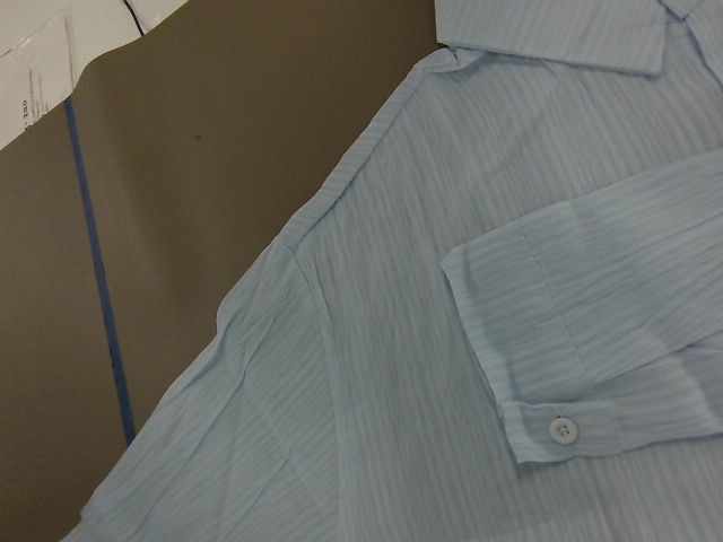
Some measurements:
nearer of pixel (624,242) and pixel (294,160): pixel (624,242)
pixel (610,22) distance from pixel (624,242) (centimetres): 11.8
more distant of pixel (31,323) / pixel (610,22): pixel (31,323)
